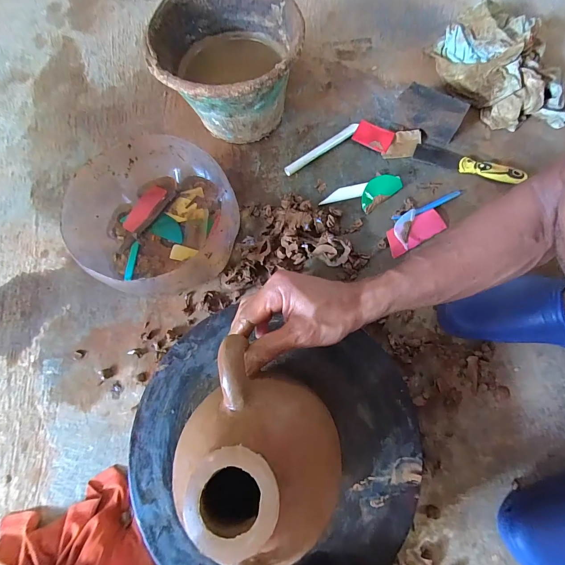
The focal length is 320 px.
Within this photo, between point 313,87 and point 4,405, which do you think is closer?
point 4,405

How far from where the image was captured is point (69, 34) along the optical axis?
2.601ft

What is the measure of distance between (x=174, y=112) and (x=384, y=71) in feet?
1.500

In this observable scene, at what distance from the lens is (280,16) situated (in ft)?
1.734

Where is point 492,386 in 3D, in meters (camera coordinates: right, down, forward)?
(0.312, 0.154, 0.457)

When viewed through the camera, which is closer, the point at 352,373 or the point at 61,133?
the point at 352,373

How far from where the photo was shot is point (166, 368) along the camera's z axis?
1.393 ft

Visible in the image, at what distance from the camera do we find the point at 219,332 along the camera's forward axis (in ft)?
1.406

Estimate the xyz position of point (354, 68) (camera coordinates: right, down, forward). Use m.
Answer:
(0.157, -0.461, 0.655)

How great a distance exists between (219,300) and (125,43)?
27.87 inches

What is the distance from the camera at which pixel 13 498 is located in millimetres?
481

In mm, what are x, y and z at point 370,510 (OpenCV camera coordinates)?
(100, 254, 357)

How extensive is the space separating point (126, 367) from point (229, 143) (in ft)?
1.465

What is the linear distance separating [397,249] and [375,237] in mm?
43

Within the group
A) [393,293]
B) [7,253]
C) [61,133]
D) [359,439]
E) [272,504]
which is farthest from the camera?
[61,133]

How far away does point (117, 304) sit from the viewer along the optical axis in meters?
0.553

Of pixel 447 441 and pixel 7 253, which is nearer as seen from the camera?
pixel 447 441

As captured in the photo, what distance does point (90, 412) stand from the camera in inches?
19.94

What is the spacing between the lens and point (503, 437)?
44.2cm

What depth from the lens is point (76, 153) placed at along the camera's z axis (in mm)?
665

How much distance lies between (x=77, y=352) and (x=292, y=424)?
0.437m

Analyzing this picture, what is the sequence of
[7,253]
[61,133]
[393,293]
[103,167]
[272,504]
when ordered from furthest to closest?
[61,133]
[7,253]
[103,167]
[393,293]
[272,504]

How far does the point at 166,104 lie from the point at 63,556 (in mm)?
782
